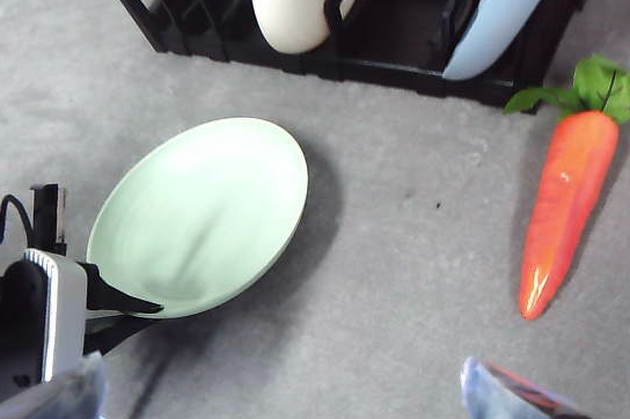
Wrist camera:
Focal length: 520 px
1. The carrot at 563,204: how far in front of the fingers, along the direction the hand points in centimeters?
20.0
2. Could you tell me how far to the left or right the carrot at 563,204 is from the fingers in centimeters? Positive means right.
+17.0
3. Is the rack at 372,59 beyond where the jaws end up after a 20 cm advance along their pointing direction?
Yes.
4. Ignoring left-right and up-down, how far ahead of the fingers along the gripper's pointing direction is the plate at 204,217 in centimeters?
32.1
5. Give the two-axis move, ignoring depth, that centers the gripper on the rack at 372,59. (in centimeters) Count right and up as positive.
(+7.1, +7.9)
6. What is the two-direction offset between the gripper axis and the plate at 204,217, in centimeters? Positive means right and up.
(-7.2, -4.6)
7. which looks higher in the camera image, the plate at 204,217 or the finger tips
The plate at 204,217.
